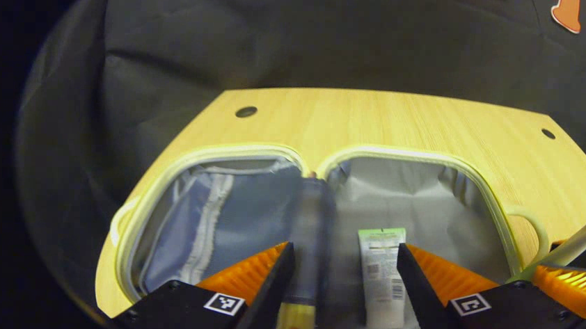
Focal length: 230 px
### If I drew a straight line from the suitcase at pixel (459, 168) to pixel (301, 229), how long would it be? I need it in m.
0.230 m.

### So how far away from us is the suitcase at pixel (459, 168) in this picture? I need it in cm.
24.2 cm.

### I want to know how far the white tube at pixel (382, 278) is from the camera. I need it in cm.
18.4 cm.

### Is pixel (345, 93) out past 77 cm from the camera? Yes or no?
No.

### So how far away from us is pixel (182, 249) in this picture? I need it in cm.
25.3 cm.

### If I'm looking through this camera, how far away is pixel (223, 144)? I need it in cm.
47.0 cm.

